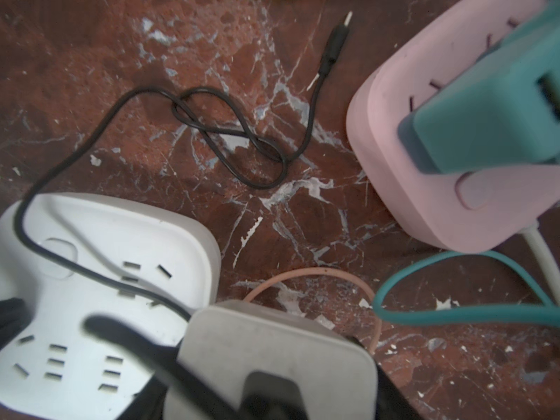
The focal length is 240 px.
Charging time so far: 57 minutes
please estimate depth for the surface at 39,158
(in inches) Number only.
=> 4.8
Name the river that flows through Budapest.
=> The Danube
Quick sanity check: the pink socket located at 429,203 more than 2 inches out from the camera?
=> Yes
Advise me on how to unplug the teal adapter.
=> Grip its body and pull straight out, not by the cable.
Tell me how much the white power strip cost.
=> Can't tell from the photo.
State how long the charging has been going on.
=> 57 minutes
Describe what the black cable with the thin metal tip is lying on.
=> The black cable lies partly on the reddish-brown marbled surface and partly across the white power strip.
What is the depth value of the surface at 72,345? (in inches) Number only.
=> 4.0
